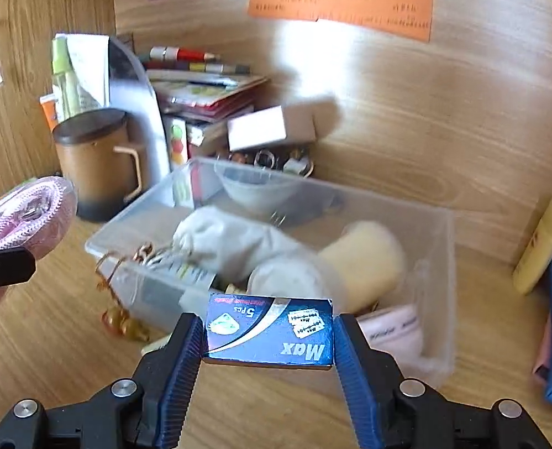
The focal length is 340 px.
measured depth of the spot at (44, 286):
27.9 centimeters
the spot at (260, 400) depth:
21.2 centimeters
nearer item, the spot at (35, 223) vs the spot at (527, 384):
The spot at (35, 223)
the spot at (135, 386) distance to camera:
7.4 centimeters
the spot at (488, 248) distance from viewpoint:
33.9 centimeters
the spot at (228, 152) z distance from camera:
37.6 centimeters
